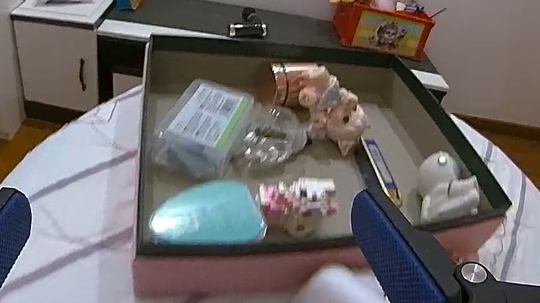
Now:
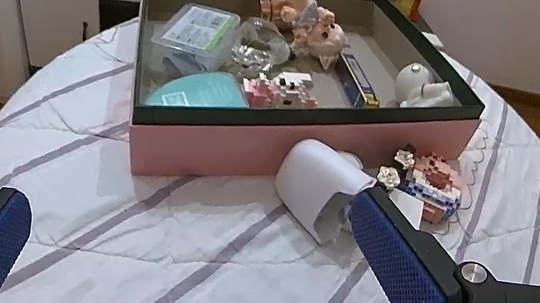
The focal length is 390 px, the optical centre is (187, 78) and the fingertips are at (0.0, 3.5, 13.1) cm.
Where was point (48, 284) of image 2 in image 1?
out of view
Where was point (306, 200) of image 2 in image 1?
out of view
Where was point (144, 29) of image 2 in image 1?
[147, 108]
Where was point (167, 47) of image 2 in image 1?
[173, 140]
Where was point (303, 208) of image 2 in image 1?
out of view
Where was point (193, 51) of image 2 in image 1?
[202, 146]
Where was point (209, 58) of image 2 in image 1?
[220, 154]
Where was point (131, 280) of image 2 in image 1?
out of view
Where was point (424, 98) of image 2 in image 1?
[450, 197]
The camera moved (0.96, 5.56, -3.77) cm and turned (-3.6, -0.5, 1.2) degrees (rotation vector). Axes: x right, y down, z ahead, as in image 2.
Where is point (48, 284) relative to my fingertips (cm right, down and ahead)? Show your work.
Same point in image 1: out of view, so can't triangulate
Estimated depth ≈ 18.2 cm
Right of the camera ≈ -7.6 cm
Down from the camera ≈ 11.3 cm
Offset = (right, down, depth) − fingertips = (-7.6, 11.3, 18.2) − (0.0, 3.5, 13.1) = (-7.6, 7.8, 5.1) cm
Between the fingers? no
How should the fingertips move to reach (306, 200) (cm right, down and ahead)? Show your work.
Same point in image 1: out of view, so can't triangulate
Estimated depth ≈ 22.3 cm
Right of the camera ≈ 7.3 cm
Down from the camera ≈ 7.5 cm
Offset = (right, down, depth) − fingertips = (7.3, 7.5, 22.3) − (0.0, 3.5, 13.1) = (7.3, 4.0, 9.2) cm
Between the fingers? no
